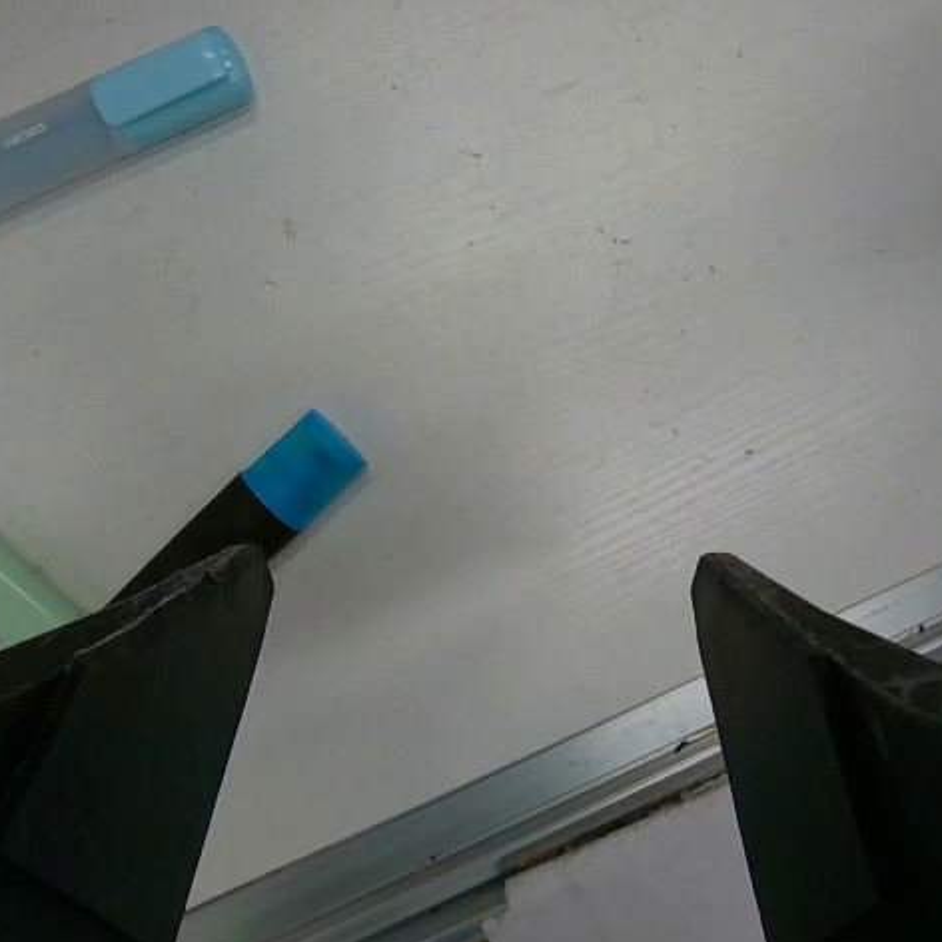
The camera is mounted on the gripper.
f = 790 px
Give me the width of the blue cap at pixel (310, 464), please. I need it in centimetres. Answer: I'd estimate 3.3 centimetres.
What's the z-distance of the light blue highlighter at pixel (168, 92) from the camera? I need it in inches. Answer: 9.3 inches, roughly.
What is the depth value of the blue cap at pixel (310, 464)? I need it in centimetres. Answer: The camera is 25.3 centimetres from the blue cap at pixel (310, 464).
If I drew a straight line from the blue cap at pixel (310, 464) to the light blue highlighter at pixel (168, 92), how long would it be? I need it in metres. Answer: ~0.120 metres
